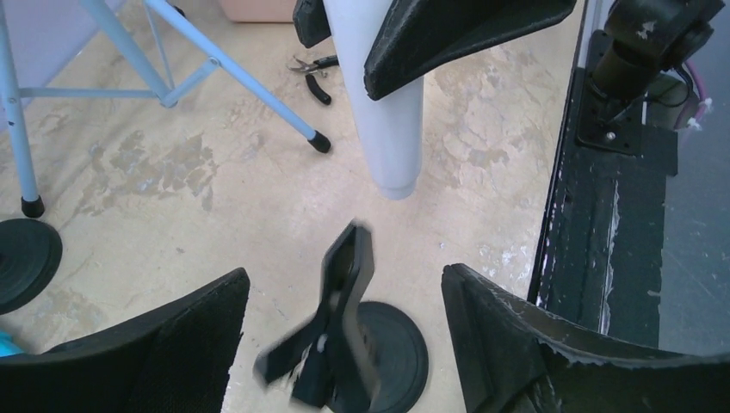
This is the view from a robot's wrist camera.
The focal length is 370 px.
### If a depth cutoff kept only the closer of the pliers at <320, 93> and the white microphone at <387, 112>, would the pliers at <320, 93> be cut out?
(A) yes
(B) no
A

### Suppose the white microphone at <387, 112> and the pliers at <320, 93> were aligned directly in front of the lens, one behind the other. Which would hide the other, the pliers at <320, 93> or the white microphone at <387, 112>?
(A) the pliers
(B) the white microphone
B

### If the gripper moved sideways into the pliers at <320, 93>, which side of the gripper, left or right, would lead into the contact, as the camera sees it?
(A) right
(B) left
B

